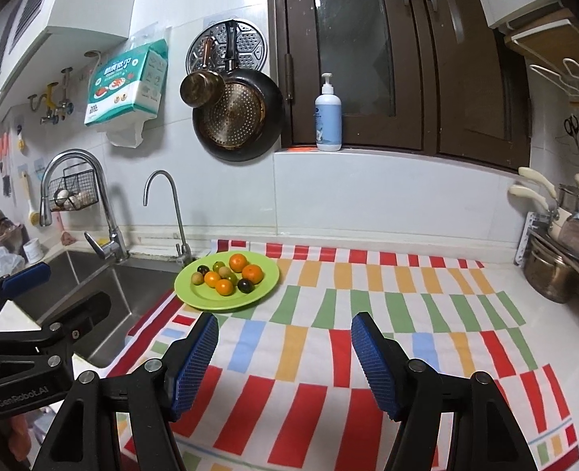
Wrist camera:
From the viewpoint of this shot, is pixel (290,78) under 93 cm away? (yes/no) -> Yes.
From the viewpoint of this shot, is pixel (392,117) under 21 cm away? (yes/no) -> No.
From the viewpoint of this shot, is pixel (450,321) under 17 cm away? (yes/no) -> No.
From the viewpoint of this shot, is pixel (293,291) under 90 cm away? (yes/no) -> Yes.
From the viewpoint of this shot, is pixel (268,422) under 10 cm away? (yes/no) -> No.
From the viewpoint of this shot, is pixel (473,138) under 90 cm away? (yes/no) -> Yes.
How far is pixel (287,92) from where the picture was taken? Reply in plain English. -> I'd say 53.5 cm.
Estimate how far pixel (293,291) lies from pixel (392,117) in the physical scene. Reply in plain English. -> 47.7 cm
